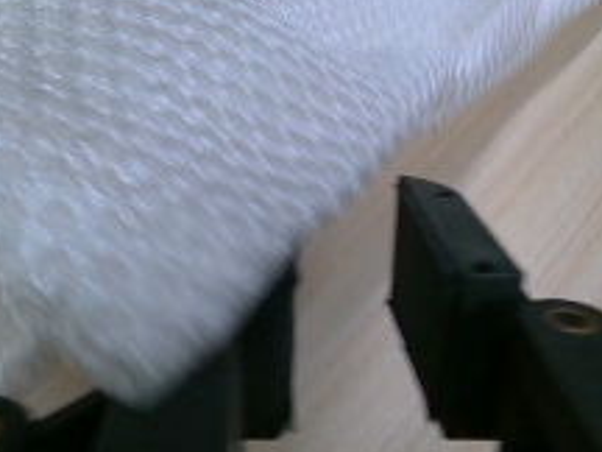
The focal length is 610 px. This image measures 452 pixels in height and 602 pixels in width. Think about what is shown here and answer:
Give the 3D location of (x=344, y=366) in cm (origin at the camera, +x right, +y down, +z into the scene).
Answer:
(1.0, 3.3, 14.1)

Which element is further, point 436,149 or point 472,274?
point 436,149

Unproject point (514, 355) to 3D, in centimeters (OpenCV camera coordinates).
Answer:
(2.6, 1.6, 7.3)

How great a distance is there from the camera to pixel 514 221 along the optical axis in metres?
0.162

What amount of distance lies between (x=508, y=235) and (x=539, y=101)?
0.043 metres

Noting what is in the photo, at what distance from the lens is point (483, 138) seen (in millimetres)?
166

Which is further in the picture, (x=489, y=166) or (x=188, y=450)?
(x=489, y=166)

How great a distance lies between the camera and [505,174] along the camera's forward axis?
165mm

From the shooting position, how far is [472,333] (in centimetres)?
7.5

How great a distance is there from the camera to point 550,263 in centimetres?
16.2

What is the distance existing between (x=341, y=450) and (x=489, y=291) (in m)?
0.077

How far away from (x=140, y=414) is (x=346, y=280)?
0.089m

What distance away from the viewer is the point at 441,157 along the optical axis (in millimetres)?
161

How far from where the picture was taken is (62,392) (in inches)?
4.17

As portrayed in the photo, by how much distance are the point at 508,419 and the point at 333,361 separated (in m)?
0.068

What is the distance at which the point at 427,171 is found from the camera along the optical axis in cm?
15.9

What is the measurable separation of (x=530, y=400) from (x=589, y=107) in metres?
0.137

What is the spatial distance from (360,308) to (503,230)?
0.150 feet

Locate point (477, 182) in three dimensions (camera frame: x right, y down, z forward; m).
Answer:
(0.047, -0.012, 0.162)

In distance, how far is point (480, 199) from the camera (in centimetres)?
16.1
